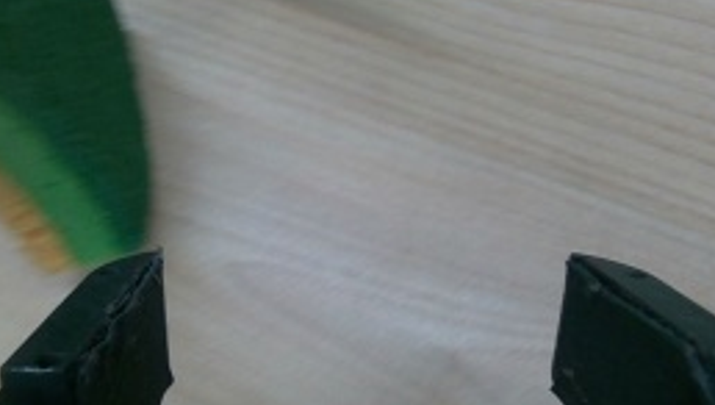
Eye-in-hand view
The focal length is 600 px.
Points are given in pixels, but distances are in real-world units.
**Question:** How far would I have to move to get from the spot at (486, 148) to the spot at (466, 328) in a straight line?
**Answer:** 5.0 cm

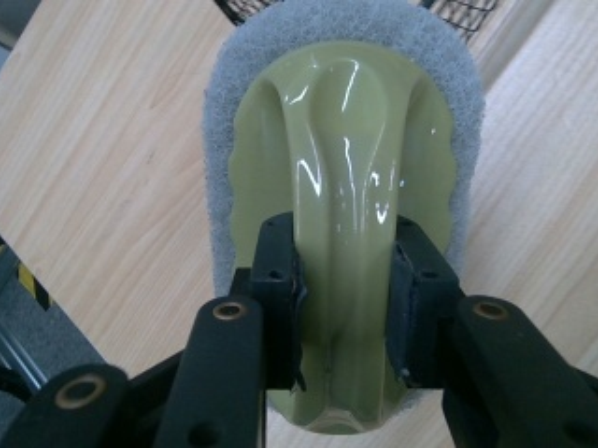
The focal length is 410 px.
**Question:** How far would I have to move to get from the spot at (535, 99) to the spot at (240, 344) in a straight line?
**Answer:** 21.1 cm

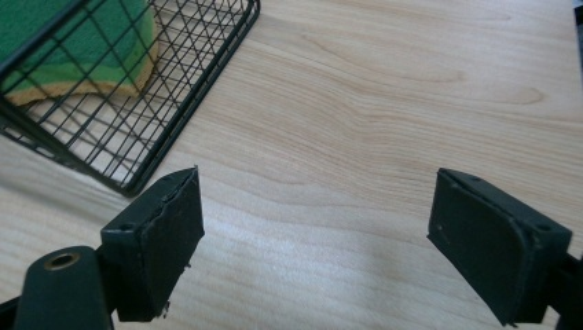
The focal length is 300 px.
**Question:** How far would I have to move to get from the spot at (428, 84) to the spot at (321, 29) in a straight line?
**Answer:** 7.4 cm

